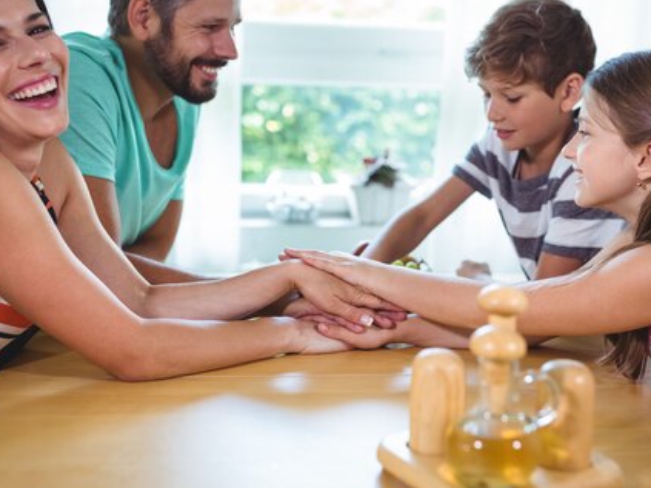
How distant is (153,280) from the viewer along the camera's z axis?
1986mm

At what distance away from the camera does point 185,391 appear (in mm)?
1315

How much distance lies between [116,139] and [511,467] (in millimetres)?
1368

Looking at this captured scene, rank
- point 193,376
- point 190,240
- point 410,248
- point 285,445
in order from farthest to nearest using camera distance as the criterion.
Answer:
point 190,240 → point 410,248 → point 193,376 → point 285,445

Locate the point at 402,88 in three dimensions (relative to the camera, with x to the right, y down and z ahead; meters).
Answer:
(0.26, -0.52, 3.34)

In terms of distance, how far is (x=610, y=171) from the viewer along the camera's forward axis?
60.0 inches

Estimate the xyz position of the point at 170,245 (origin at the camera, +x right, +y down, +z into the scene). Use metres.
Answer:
(-0.38, 0.00, 2.47)

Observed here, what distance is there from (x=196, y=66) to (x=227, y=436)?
48.6 inches

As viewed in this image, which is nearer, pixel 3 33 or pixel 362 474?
pixel 362 474

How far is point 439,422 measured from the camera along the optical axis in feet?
3.36

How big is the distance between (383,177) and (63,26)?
1.04m

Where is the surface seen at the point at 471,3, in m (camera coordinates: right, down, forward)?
(0.43, -0.71, 2.92)

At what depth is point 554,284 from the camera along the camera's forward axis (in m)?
1.46

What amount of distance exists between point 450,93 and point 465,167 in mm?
615

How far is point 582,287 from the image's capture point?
55.5 inches

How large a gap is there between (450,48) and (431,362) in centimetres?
204

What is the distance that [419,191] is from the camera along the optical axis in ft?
11.0

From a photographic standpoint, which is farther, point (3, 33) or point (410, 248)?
point (410, 248)

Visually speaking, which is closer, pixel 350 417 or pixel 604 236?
pixel 350 417

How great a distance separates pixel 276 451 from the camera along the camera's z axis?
1.10 m

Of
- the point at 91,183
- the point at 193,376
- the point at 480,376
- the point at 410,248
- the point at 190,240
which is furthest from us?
the point at 190,240

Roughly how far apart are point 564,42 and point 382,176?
3.61 feet

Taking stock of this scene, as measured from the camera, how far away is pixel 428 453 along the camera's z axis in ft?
3.35
